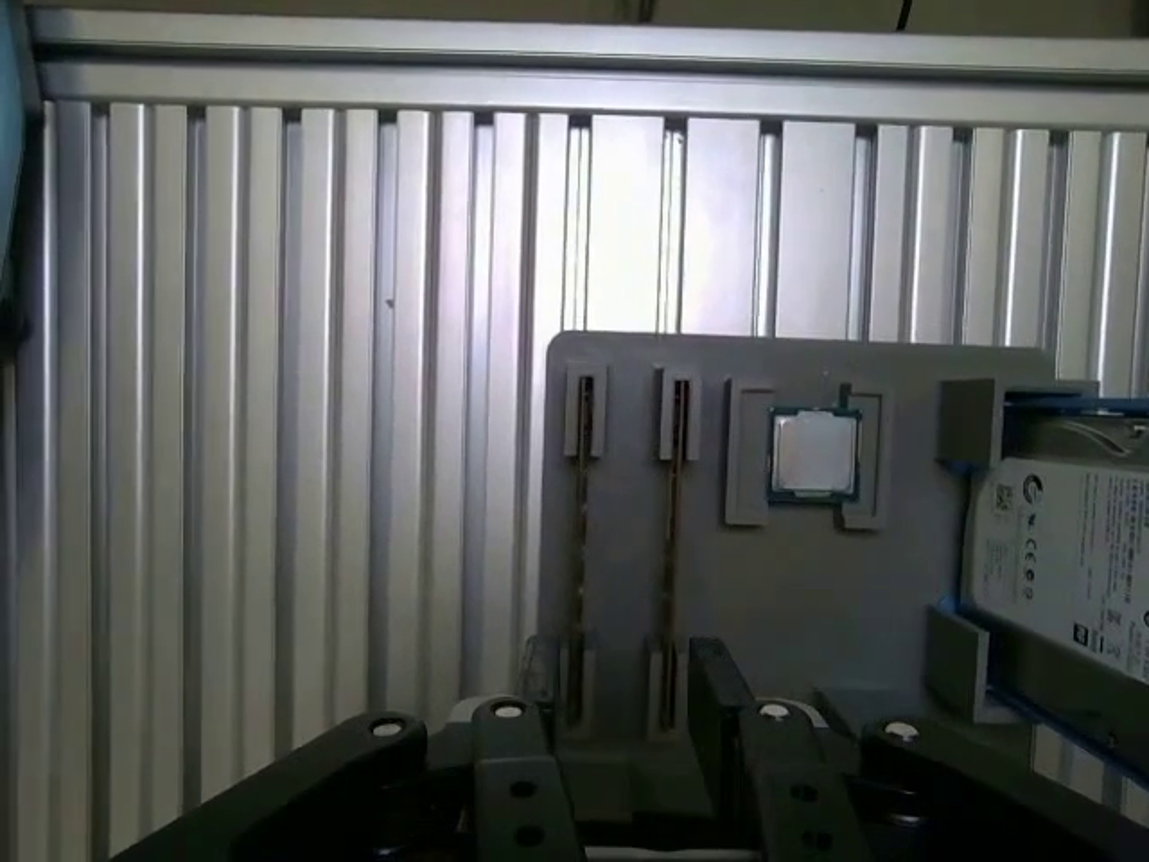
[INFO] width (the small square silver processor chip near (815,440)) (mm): 32
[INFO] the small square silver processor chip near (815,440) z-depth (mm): 275
